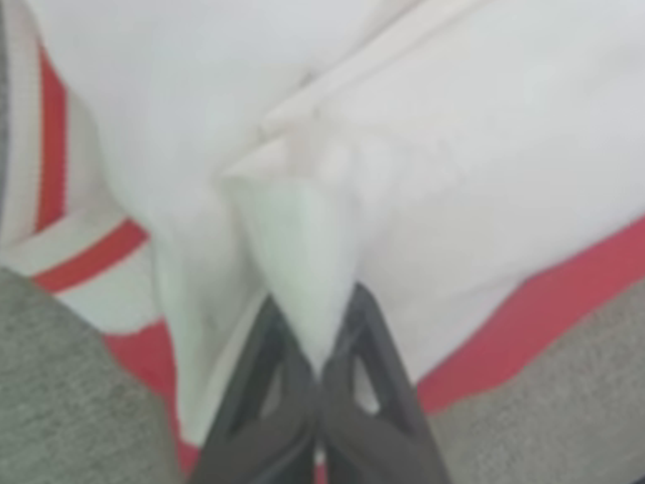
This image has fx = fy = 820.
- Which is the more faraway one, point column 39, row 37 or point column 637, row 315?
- Of point column 39, row 37 and point column 637, row 315, the more remote from the camera is point column 637, row 315.
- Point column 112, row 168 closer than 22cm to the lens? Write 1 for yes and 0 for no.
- 1
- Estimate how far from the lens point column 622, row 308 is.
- Relative to the camera, point column 622, row 308 sits at a depth of 15.3cm.
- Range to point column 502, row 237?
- Point column 502, row 237 sits 12.4cm from the camera.
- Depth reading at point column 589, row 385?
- The estimated depth of point column 589, row 385 from the camera is 15.3cm.
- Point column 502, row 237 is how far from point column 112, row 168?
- As the crow flies, point column 112, row 168 to point column 502, row 237 is 5.8cm.
